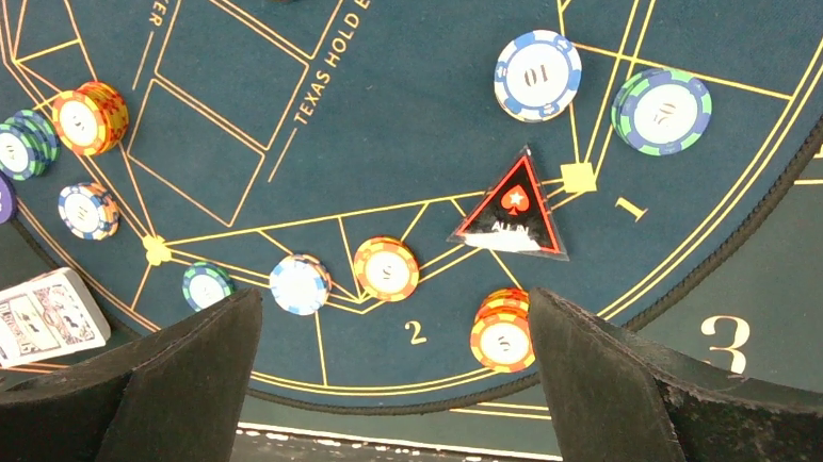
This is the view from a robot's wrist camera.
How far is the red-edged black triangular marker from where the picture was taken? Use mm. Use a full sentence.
The camera's distance to the red-edged black triangular marker comes out to 262 millimetres.
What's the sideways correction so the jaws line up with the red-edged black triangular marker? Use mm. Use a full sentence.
The left/right displacement of the red-edged black triangular marker relative to the tool tip is 66 millimetres to the right.
